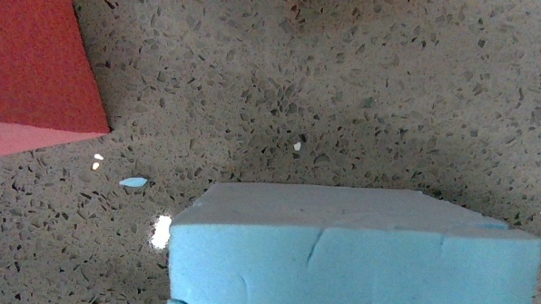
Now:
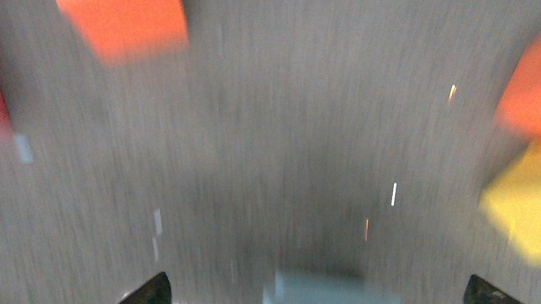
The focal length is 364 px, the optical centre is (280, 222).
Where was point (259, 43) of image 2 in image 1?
out of view
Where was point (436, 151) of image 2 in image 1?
out of view
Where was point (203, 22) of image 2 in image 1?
out of view
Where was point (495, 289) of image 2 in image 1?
on the gripper
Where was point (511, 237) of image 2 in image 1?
out of view
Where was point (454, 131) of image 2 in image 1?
out of view
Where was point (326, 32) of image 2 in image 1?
out of view
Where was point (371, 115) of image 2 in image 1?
out of view
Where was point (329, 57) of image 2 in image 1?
out of view
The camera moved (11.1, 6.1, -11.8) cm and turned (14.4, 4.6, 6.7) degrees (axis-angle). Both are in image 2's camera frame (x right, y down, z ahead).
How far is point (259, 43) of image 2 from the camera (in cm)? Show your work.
Match in image 1: out of view, so can't triangulate
Estimated depth ≈ 26.0 cm
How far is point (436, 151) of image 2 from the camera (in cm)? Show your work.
Match in image 1: out of view, so can't triangulate
Estimated depth ≈ 27.0 cm
